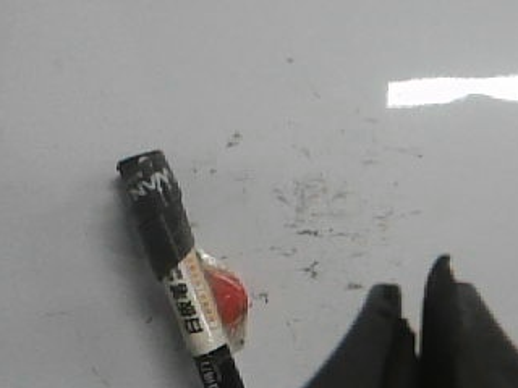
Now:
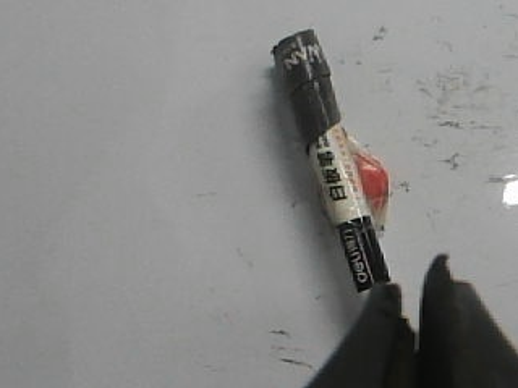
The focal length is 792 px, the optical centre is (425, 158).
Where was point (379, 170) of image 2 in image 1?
[236, 288]
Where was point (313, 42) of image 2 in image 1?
[161, 167]
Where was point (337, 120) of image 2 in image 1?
[190, 248]
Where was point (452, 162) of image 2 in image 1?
[311, 271]
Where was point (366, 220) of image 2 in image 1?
[223, 350]
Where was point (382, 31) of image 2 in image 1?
[237, 137]
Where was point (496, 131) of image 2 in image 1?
[355, 238]
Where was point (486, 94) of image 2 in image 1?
[345, 201]
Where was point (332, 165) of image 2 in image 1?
[186, 298]
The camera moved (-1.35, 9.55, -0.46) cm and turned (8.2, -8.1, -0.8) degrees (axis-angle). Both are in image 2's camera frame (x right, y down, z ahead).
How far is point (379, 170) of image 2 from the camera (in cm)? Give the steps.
Match in image 1: (236, 288)
Lens distortion: small
Without the rotation = (236, 288) rotated by (-8.2, 8.1, 0.8) degrees = (344, 402)
Disparity in y = 402 − 170 = 232 px
Pixels from centre = 402 − 158 = 244 px
Depth = (focal length × move down − pixels from centre × move ahead) ÷ disparity = (792 × 9.55 − 244 × (-0.46)) ÷ 232 = (7563.6 − (-112.24)) ÷ 232 = 7675.84 ÷ 232 = 33.1 cm
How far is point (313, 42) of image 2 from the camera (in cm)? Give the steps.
Match in image 1: (161, 167)
Lens distortion: small
Without the rotation = (161, 167) rotated by (-8.2, 8.1, 0.8) degrees = (278, 276)
Disparity in y = 276 − 42 = 234 px
Pixels from centre = 276 − 158 = 118 px
Depth = (focal length × move down − pixels from centre × move ahead) ÷ disparity = (792 × 9.55 − 118 × (-0.46)) ÷ 234 = (7563.6 − (-54.28)) ÷ 234 = 7617.88 ÷ 234 = 32.6 cm
